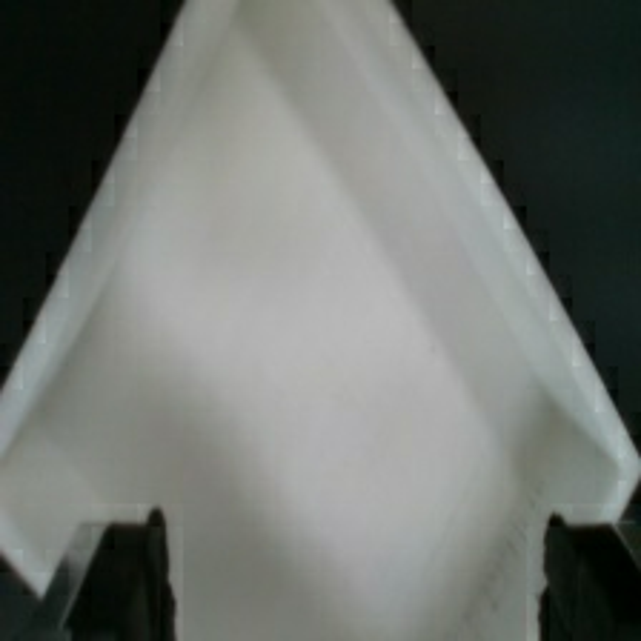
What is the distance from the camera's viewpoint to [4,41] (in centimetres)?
13.9

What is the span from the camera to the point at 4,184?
5.64 inches

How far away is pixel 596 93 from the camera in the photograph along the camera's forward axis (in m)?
0.168

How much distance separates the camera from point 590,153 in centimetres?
17.0
